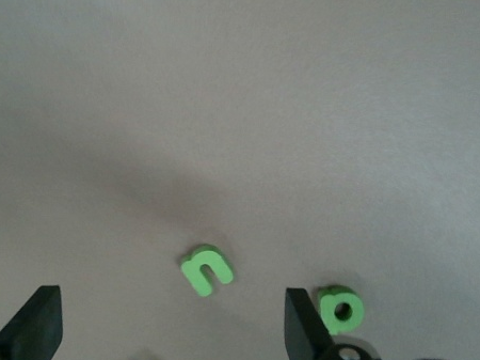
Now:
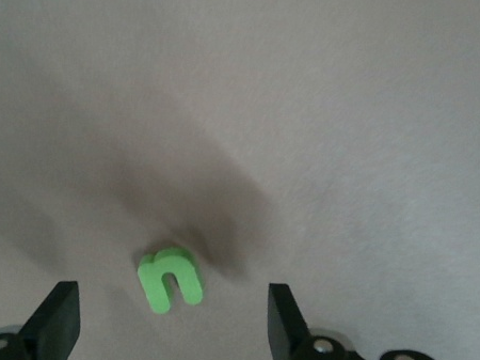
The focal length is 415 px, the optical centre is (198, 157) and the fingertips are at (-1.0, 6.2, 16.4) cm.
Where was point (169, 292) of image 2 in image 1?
[208, 279]
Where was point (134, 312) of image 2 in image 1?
[182, 296]
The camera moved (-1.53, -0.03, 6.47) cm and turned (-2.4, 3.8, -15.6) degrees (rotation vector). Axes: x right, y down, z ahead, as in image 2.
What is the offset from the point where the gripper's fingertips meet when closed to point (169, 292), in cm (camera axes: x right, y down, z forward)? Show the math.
Same point in image 1: (208, 279)
Lens distortion: small
Without the rotation = (208, 279) rotated by (2.4, -3.8, 15.6) degrees = (150, 255)
Disparity in y = 255 - 292 = -37 px
Pixels from centre = 255 - 157 = 98 px
Depth = (focal length * move down - pixels from centre * move ahead) / disparity = (415 * (-0.03) - 98 * 6.47) / (-37) = (-12.45 - 634.06) / (-37) = -646.51 / (-37) = 17.5 cm
Right of the camera = (x - centre x) * depth / focal length = (169 - 198) * 17.5 / 415 = -1.2 cm
Down from the camera = (y - centre y) * depth / focal length = (292 - 157) * 17.5 / 415 = 5.7 cm
Offset = (right, down, depth) - fingertips = (-1.2, 5.7, 17.5) - (-1.0, 6.2, 16.4) = (-0.2, -0.5, 1.1) cm
If I closed now, would that point be between the fingertips? maybe
